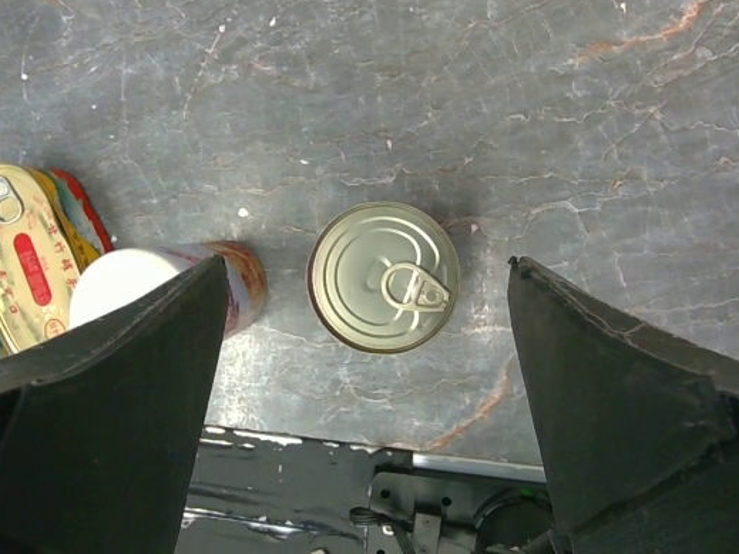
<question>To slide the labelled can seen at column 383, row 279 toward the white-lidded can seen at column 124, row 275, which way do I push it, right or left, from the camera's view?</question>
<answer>Left</answer>
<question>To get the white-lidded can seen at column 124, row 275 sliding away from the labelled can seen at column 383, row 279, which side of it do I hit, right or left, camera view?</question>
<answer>Right</answer>
